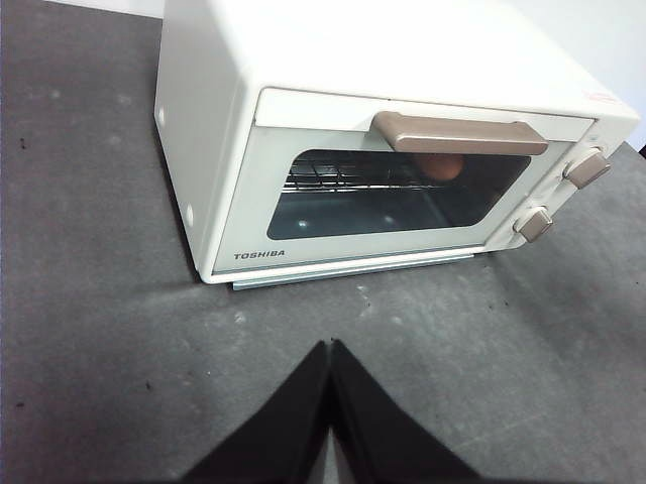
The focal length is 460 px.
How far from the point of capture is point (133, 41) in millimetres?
582

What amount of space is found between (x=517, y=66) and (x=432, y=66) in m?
0.101

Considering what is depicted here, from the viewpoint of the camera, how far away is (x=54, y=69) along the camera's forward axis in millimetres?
495

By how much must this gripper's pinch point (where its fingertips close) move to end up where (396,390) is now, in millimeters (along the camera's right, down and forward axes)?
(53, 92, 252)

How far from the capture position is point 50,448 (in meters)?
0.268

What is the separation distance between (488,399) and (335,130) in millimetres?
276

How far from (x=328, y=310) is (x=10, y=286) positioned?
0.240 metres

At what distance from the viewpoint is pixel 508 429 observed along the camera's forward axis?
15.31 inches

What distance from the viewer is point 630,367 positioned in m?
0.497

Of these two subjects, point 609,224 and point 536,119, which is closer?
point 536,119

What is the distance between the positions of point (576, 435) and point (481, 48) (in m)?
0.344

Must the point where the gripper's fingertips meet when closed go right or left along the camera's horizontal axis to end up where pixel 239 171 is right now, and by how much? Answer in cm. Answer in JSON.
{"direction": "left", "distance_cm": 5.5}

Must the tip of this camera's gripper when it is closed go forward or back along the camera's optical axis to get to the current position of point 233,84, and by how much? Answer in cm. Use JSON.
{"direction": "forward", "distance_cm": 12.0}

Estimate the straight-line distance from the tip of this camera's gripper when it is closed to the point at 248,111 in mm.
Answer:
160

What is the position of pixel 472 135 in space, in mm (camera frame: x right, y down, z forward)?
(90, -68, 292)

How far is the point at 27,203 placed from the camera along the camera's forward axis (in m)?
0.374

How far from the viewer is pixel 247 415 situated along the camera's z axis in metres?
0.321

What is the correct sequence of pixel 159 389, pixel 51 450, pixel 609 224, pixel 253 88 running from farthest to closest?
pixel 609 224, pixel 159 389, pixel 51 450, pixel 253 88

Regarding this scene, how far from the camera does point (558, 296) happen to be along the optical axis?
21.10 inches

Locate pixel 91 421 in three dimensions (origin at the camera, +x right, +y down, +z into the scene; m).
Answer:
(-0.148, 0.111, 0.285)

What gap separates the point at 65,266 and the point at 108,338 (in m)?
0.071

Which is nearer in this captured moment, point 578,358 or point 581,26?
point 578,358

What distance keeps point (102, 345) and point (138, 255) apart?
3.31 inches

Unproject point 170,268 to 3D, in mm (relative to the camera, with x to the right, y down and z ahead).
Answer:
(-132, 22, 379)

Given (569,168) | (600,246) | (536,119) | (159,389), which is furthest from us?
(600,246)

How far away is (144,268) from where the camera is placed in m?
0.371
